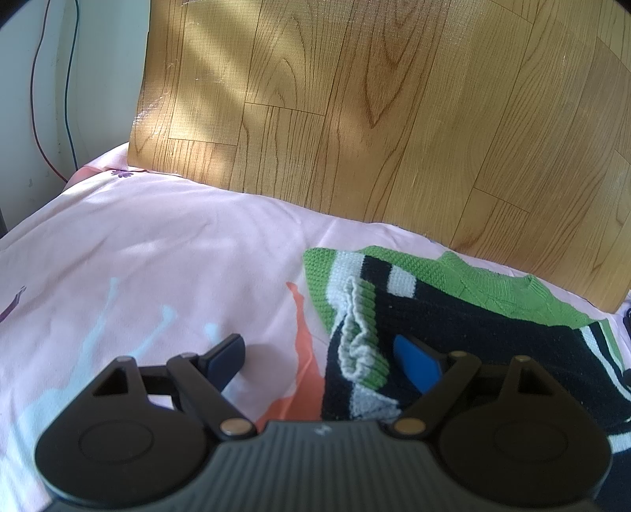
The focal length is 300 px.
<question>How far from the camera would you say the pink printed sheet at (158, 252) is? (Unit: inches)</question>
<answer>7.9 in</answer>
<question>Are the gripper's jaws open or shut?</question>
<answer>Open</answer>
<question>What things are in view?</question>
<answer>A striped knit garment, a pink printed sheet, a wood-patterned panel or sheet, two thin wires and a black gripper.</answer>
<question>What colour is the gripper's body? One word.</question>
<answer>Black</answer>
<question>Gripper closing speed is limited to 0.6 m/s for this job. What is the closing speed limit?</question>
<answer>0.6 m/s</answer>
